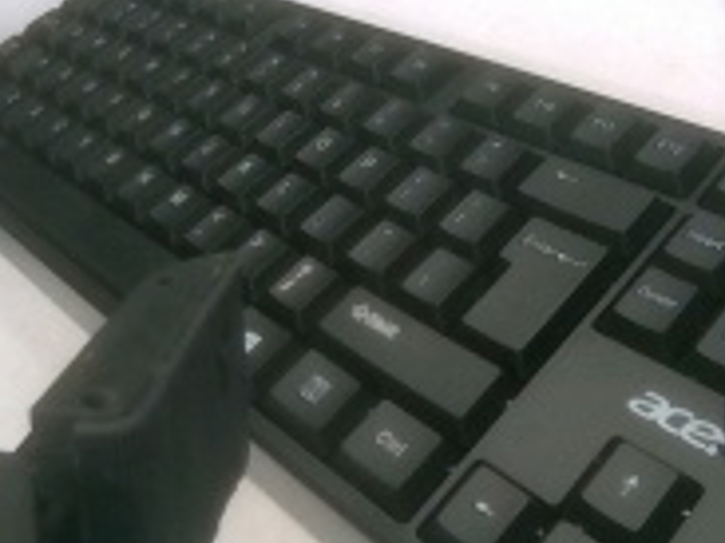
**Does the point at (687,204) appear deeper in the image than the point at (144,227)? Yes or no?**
no

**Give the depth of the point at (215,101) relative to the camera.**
approximately 279 mm

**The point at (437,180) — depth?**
approximately 221 mm

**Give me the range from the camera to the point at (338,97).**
approximately 259 mm

